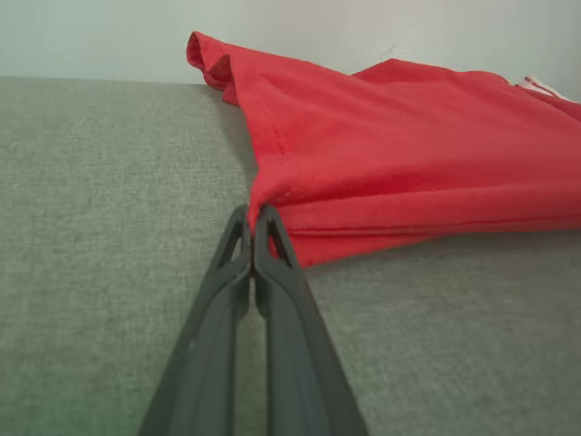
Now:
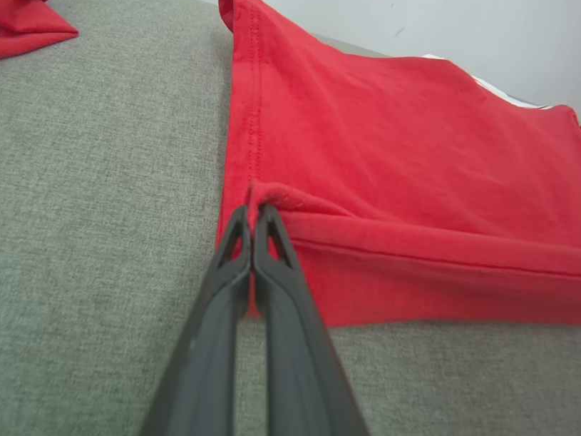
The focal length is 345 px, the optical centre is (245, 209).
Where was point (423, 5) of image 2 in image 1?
[413, 22]
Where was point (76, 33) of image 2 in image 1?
out of view
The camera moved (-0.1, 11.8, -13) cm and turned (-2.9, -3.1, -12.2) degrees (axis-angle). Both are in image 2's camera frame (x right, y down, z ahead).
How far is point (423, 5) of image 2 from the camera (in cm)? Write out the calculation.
Same point in image 1: (413, 22)
Lens distortion: too large to triangulate
Depth by eye ≈ 52.4 cm
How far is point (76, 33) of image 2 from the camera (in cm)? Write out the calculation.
Same point in image 1: out of view, so can't triangulate
Depth by eye ≈ 21.4 cm
